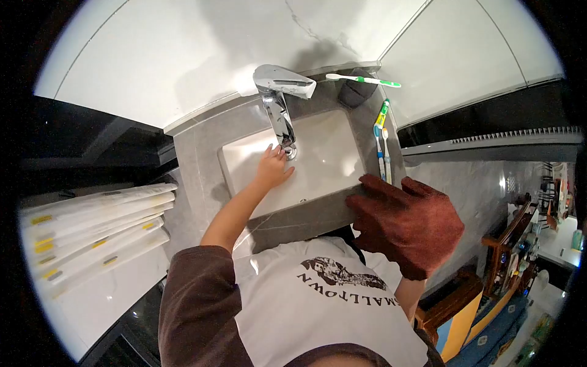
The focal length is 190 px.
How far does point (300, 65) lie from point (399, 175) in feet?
1.262

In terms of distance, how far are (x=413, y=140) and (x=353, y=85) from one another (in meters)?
0.226

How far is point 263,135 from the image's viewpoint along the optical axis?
1.746 ft

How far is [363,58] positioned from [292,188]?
1.363ft

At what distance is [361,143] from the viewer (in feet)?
1.506

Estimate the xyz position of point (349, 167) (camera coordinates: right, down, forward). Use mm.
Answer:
(132, -59, 526)

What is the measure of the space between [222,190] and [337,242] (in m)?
0.321

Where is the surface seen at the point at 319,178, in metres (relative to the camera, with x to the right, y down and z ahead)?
(0.047, -0.031, 0.545)

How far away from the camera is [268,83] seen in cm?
26.0

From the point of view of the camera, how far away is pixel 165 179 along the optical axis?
1.170 meters

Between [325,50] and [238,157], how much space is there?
0.372 metres

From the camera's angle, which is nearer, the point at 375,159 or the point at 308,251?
the point at 308,251

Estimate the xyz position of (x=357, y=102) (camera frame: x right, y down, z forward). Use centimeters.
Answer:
(14.1, -22.9, 44.5)

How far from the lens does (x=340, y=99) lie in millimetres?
444

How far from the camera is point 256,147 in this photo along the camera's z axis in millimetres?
533

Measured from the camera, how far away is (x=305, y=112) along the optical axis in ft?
1.467

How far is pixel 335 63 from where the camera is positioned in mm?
377

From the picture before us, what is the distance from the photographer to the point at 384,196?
0.326 m

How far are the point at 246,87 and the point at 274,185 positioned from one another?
0.248 m
